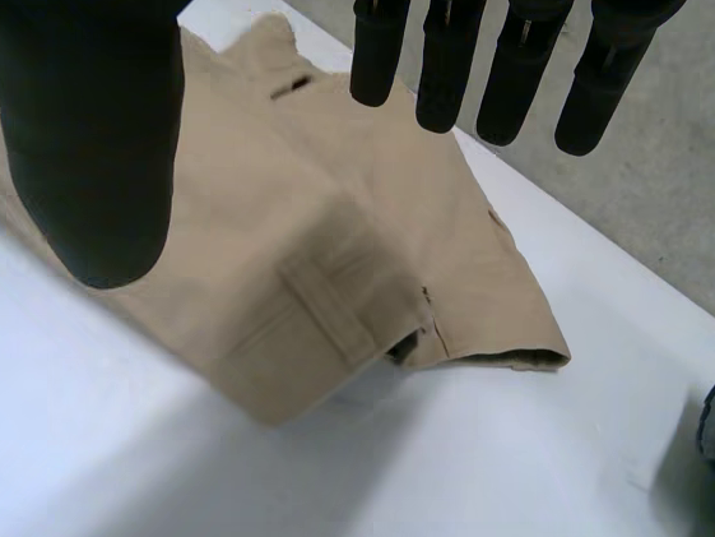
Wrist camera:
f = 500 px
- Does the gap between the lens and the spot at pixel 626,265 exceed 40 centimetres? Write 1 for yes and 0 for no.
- 1
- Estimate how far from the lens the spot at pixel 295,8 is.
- 76.0 centimetres
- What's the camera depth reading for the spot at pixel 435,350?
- 30.9 centimetres
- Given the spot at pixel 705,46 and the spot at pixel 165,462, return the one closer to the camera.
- the spot at pixel 165,462
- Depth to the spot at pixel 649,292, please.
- 56.1 centimetres
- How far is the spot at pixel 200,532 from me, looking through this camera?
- 19.1 centimetres
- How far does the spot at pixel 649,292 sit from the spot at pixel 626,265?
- 4.5 centimetres
